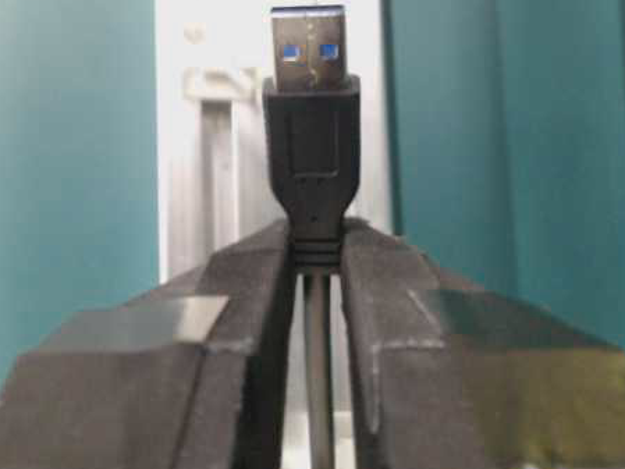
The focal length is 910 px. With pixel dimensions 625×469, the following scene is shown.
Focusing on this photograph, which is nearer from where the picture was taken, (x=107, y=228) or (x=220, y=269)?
(x=220, y=269)

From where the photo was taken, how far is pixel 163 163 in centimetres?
23.4

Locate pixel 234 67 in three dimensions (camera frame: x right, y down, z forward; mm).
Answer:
(-20, -44, 236)

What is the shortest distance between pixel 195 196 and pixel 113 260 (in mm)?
33

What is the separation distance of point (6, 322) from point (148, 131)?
0.211 feet

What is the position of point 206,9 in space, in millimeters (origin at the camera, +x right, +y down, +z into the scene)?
(-28, -60, 238)

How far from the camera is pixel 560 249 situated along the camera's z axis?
10.63 inches

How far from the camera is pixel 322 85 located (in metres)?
0.14

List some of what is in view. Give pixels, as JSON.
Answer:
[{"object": "whitish ring", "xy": [215, 88]}]

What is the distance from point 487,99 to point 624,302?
2.90 inches

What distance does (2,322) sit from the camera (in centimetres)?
24.2

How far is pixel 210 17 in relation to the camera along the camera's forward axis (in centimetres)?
23.8

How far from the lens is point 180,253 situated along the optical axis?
232 millimetres

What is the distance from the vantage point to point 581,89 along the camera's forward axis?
27.7 cm

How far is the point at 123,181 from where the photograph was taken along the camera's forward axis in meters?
0.25

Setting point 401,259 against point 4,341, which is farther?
point 4,341

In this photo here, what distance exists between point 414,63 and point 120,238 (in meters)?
0.10

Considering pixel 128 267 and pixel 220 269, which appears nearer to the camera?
pixel 220 269
